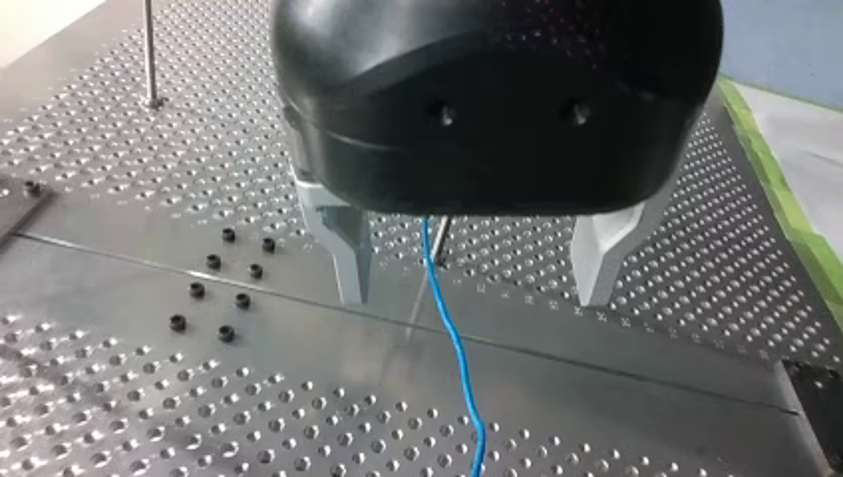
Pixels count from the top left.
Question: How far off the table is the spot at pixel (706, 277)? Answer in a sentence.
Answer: The spot at pixel (706, 277) is 0 mm above the table.

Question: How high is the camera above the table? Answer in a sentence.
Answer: The lens's height over the table is 322 mm.

